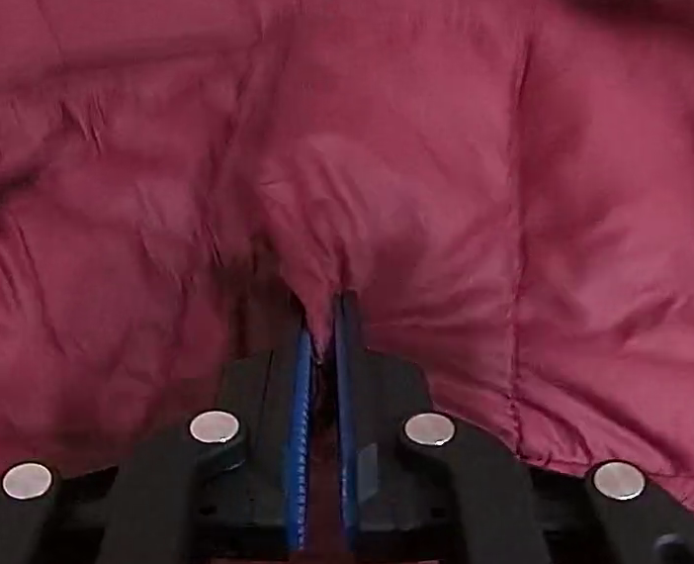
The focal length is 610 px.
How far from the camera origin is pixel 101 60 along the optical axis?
16.3cm

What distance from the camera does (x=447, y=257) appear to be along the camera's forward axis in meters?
0.144

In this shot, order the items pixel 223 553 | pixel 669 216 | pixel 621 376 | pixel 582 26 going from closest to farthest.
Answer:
pixel 223 553 < pixel 621 376 < pixel 669 216 < pixel 582 26

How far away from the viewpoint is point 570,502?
0.240 ft

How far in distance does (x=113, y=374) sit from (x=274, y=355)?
5.4 cm

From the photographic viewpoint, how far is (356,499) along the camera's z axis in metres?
0.074

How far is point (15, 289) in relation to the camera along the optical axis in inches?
5.37

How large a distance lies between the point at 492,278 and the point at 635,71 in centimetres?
10.3

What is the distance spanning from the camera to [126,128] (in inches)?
6.20

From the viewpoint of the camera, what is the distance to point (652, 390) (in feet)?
0.433

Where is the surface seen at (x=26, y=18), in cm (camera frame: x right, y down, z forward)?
(-10.6, -8.2, 16.5)

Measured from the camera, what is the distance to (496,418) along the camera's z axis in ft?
0.422

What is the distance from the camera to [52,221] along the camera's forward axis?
145mm

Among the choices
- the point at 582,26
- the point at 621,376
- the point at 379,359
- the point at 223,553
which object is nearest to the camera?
the point at 223,553

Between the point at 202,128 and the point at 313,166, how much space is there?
0.123 feet

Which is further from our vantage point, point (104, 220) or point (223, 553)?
point (104, 220)

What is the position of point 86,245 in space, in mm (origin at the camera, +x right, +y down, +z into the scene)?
(-65, -7, 143)

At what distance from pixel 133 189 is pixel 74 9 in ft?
0.242

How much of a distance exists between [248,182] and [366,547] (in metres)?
0.104

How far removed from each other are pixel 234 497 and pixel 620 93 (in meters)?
0.169

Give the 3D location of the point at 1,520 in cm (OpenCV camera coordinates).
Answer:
(-4.0, 3.1, 6.0)

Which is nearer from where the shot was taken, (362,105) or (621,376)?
(621,376)

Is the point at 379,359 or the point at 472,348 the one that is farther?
the point at 472,348
